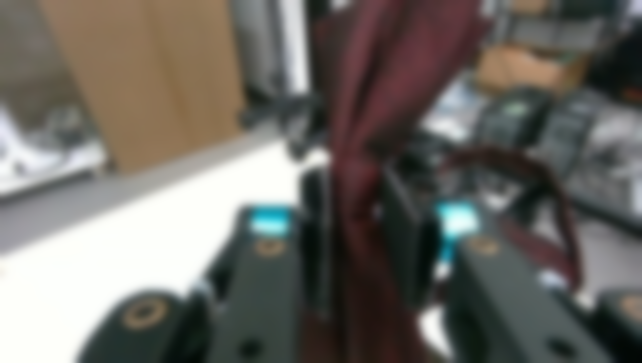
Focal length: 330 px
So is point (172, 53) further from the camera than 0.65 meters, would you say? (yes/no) Yes.
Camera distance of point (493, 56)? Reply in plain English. Measured from the camera, point (493, 56) is 2.19 meters away.
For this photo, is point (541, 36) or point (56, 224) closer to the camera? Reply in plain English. Comparing point (541, 36) and point (56, 224), the smaller distance from the camera belongs to point (56, 224).
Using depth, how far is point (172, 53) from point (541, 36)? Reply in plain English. The Euclidean distance from point (172, 53) to point (541, 36) measures 2.66 meters.
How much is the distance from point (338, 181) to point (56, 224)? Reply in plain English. The distance of point (338, 181) from point (56, 224) is about 1.77 meters.
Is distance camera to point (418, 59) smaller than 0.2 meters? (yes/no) Yes.
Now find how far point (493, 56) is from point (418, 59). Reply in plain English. The actual distance between point (418, 59) and point (493, 56) is close to 2.52 meters.
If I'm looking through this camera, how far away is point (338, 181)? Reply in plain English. The z-distance from the camera to point (338, 181) is 0.10 meters.
